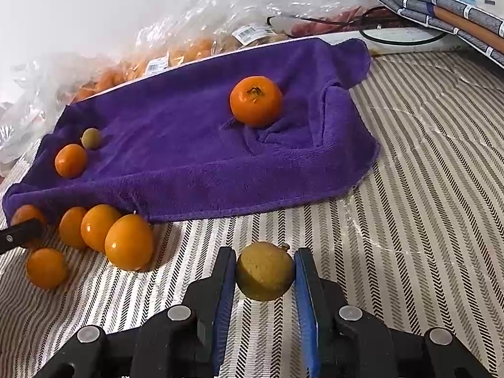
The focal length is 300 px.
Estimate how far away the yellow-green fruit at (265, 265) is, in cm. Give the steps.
True span ≈ 2.3 cm
Edges: (265, 241), (265, 301)
Apparent span = 301 − 241 = 60 px
Distance from the camera = focal length × true span ÷ apparent span = 300 × 2.3 ÷ 60 = 11.5 cm
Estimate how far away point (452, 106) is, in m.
0.216
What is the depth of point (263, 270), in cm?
10.7
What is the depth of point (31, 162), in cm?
39.2
